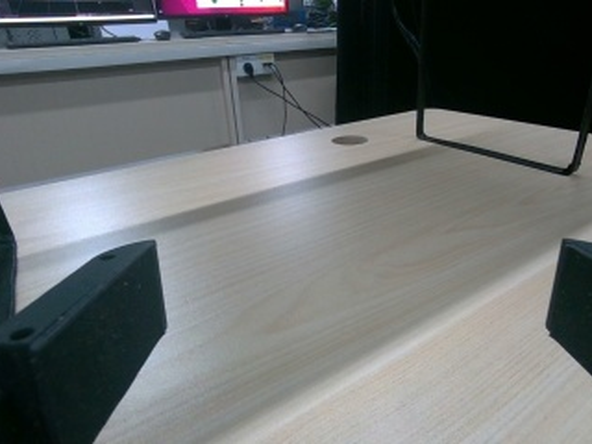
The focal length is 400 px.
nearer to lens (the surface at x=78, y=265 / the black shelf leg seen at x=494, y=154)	surface at x=78, y=265
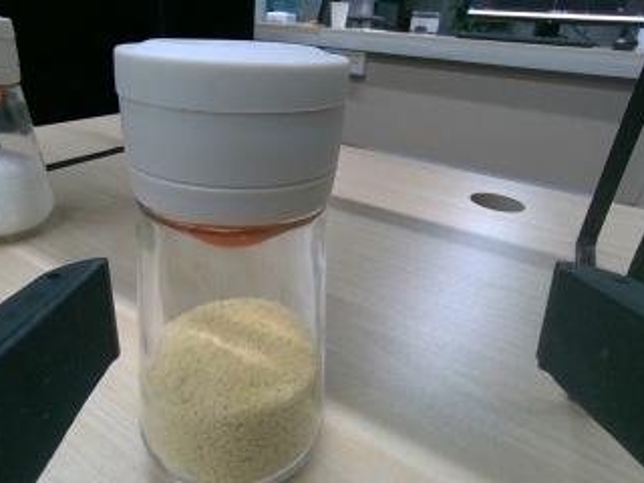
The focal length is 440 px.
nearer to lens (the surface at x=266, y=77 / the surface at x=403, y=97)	surface at x=266, y=77
